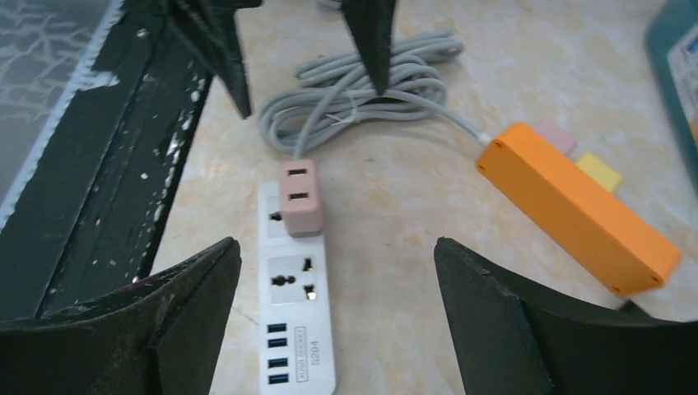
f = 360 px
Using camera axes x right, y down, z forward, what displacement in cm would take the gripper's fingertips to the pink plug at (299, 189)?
(-2.8, -2.7, 8.0)
